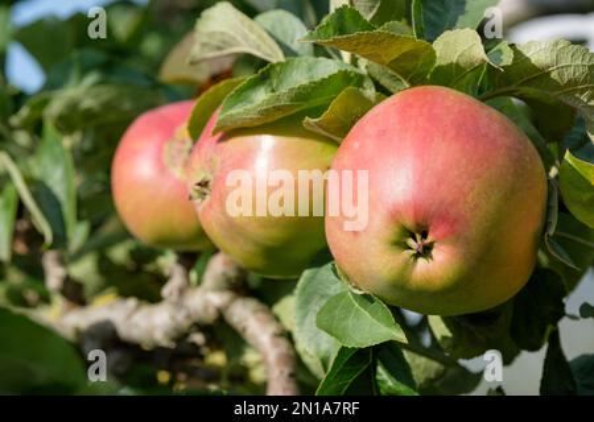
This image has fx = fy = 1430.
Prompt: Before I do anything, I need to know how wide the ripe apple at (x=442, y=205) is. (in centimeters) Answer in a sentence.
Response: In reality, the ripe apple at (x=442, y=205) is 7.7cm wide.

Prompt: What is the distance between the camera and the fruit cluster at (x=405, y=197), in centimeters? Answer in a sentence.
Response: Relative to the camera, the fruit cluster at (x=405, y=197) sits at a depth of 49.6cm.

